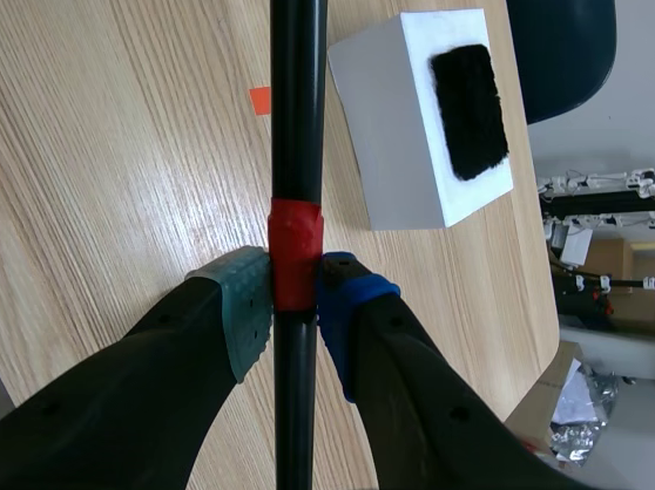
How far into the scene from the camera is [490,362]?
540 mm

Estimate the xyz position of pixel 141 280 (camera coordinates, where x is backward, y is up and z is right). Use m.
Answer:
(-0.278, -0.022, -0.112)

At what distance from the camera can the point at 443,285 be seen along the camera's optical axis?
1.568 ft

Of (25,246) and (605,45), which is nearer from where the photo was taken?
(25,246)

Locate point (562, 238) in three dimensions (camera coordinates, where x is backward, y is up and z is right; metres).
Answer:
(-2.137, 0.031, 1.115)

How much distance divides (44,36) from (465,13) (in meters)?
0.29

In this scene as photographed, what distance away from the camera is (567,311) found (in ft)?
7.57

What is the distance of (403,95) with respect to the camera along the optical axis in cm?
33.7

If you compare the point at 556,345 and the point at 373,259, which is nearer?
the point at 373,259

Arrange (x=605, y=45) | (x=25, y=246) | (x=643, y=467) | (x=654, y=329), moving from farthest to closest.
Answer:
1. (x=654, y=329)
2. (x=643, y=467)
3. (x=605, y=45)
4. (x=25, y=246)

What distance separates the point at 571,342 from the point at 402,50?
7.006 ft

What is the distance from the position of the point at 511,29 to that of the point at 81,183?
59.0cm

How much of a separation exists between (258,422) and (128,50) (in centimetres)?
26.1

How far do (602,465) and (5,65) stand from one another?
2.64 meters

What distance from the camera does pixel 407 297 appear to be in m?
0.44

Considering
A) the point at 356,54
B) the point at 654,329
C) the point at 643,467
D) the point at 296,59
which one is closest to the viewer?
the point at 296,59

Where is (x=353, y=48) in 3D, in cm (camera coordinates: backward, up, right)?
(-35.4, 15.1, 2.0)

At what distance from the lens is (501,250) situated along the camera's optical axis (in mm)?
557

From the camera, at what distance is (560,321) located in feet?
8.14

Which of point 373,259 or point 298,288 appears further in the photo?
point 373,259

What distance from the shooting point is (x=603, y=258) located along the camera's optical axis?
219.2 centimetres

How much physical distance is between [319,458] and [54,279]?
0.24 metres

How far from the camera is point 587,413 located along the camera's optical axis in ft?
6.47
